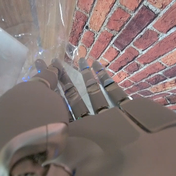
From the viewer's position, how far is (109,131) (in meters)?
0.065

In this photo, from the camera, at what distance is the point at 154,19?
1.327 feet

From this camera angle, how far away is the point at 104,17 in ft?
1.479

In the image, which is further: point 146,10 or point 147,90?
point 147,90

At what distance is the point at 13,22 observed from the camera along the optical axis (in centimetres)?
16.2

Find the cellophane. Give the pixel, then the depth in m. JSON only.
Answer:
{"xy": [41, 29], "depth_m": 0.256}

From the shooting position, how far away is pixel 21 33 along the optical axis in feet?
0.628

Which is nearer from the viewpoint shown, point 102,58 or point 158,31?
point 158,31

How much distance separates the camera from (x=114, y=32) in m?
0.486

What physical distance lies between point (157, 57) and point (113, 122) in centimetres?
55.4

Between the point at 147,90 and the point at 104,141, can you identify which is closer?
the point at 104,141

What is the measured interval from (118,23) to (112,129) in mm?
473

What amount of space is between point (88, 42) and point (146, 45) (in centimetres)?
26.2

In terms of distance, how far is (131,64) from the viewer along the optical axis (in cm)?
60.1

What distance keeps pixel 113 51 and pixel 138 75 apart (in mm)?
206

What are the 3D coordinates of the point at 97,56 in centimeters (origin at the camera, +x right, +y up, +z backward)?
(4.8, 16.4, -64.4)

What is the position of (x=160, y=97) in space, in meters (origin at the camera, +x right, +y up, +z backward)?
(0.445, -0.056, -0.752)

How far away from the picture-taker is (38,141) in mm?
45
